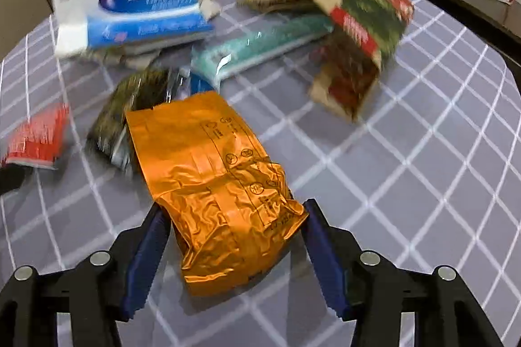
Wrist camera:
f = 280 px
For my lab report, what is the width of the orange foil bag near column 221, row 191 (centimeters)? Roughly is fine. Maybe 5 centimeters.
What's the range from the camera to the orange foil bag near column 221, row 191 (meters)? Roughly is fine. Maybe 0.11 meters.
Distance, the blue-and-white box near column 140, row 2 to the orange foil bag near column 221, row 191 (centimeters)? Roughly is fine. About 16 centimeters.
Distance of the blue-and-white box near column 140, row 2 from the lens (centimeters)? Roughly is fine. Estimated at 19 centimeters.
